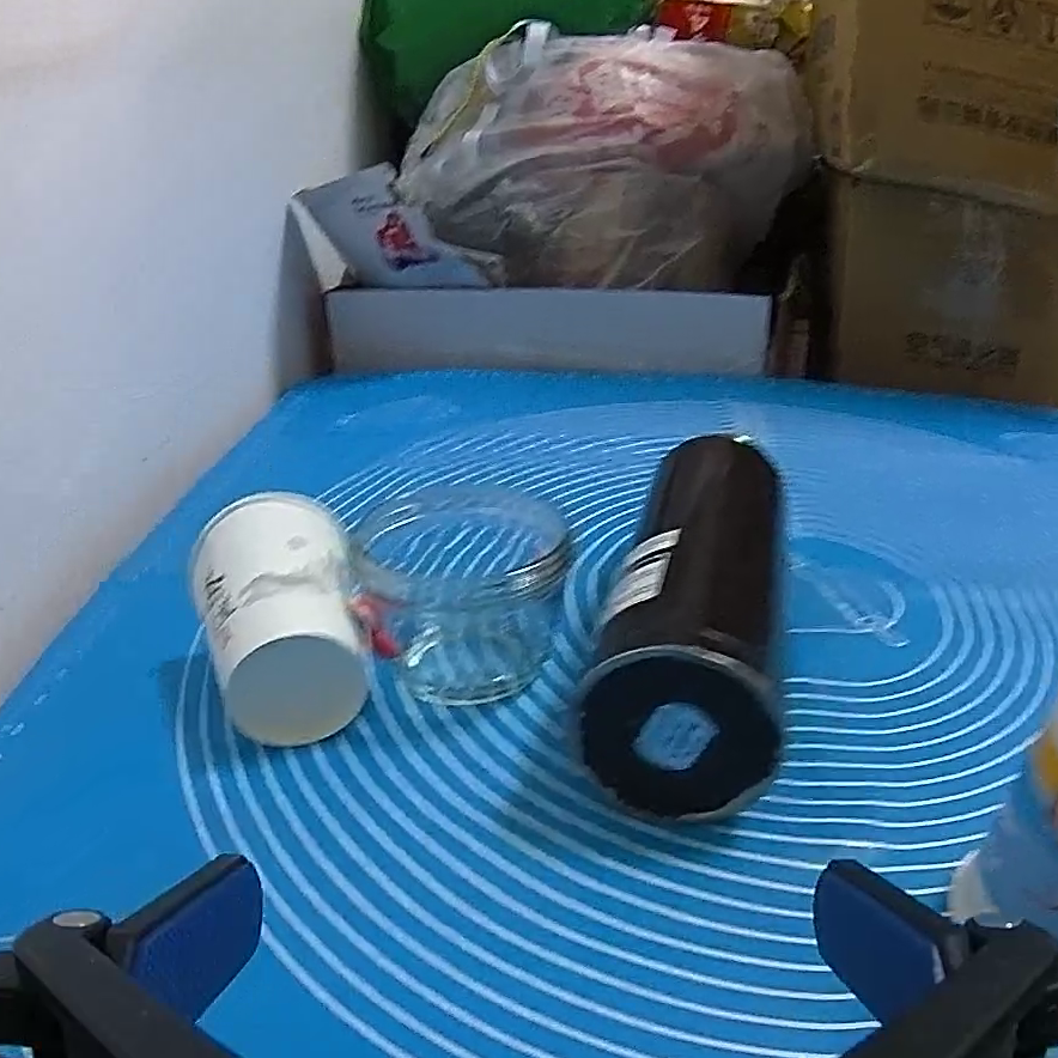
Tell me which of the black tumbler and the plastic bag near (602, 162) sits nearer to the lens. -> The black tumbler
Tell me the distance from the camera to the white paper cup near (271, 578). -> 31.3 cm
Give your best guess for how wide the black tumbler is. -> 5.8 cm
